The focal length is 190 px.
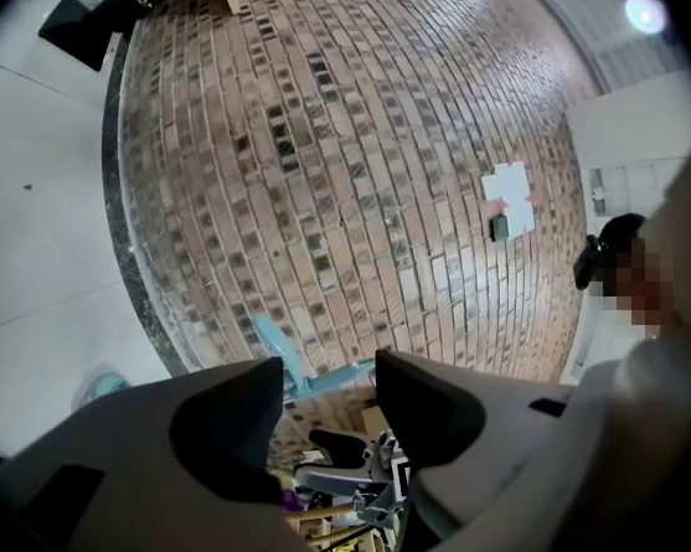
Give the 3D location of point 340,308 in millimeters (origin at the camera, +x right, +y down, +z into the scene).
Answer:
(-15, 101, 580)

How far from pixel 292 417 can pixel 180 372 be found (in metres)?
0.489

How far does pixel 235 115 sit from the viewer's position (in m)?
0.397

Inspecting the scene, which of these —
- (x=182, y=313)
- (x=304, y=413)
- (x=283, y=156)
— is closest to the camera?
(x=283, y=156)

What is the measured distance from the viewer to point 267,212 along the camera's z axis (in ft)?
1.588

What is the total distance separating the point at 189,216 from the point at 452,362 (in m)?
1.106

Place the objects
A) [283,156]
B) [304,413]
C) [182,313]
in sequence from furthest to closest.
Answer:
1. [304,413]
2. [182,313]
3. [283,156]

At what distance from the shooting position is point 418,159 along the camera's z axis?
507 millimetres

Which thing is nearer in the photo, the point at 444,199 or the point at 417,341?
the point at 444,199

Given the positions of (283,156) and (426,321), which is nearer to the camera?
(283,156)

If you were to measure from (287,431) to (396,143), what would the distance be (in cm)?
118.8

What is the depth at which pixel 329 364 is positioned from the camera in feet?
2.048

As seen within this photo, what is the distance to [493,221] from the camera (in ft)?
1.907

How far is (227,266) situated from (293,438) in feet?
2.696

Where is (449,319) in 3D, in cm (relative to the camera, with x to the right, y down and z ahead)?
(38.7, 16.3, 65.1)

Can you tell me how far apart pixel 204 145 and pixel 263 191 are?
0.259 m

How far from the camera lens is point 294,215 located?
497mm

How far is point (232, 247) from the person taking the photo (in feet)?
1.608

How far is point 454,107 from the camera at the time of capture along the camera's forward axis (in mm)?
477

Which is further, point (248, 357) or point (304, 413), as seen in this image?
point (304, 413)

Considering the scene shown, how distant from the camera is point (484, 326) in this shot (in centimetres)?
69.2

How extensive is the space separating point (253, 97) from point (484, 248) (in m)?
0.930

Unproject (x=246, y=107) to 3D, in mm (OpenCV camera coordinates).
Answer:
(-292, -510, 396)
